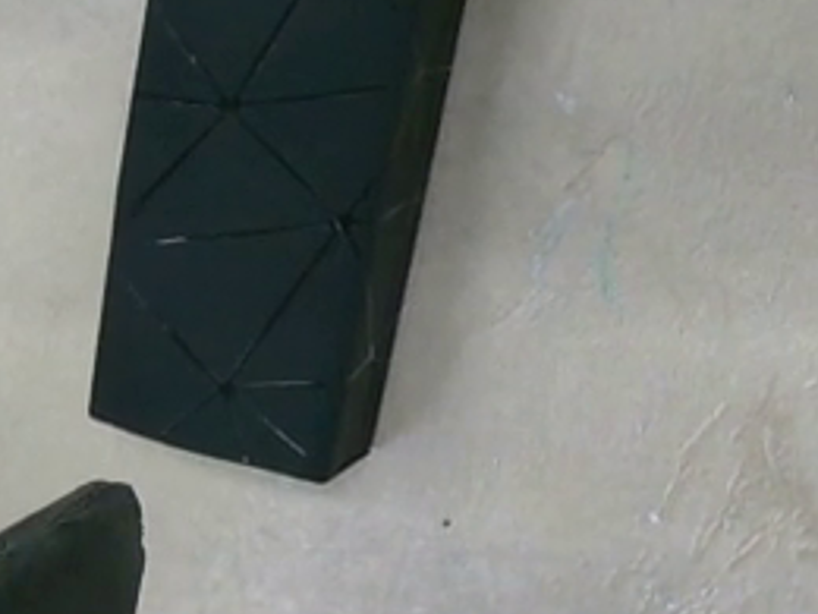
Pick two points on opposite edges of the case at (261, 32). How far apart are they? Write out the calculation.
Physical size ~ 6.0 cm
Edges: (147, 9), (449, 72)
Apparent size = sqrt((449 - 147)**2 + (72 - 9)**2) = 309 px
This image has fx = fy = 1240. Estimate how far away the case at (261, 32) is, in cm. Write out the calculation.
Distance from the camera = focal length * physical size / apparent size = 1240 * 6.0 / 309 = 24.1 cm
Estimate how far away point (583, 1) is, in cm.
25.5
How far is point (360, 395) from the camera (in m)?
0.261
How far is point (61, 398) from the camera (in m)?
0.304
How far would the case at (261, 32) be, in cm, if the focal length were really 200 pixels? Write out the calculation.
Distance from the camera = focal length * physical size / apparent size = 200 * 6.0 / 309 = 3.9 cm
